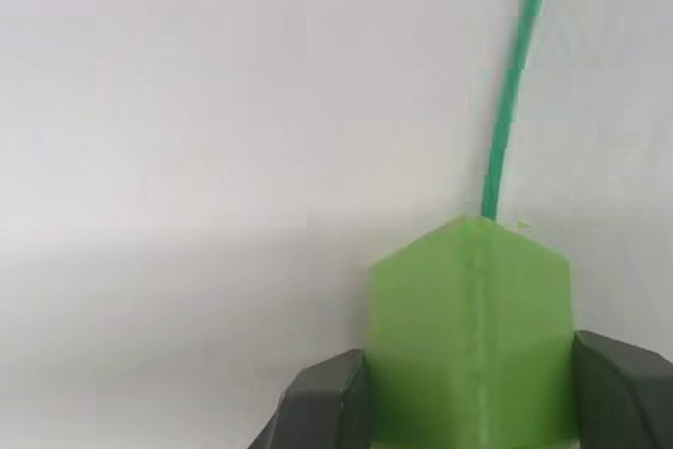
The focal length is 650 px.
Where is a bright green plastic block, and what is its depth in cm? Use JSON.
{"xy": [469, 306], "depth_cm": 8.3}
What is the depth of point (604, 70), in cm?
10.6
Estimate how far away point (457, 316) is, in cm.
8.4
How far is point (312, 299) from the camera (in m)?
0.105
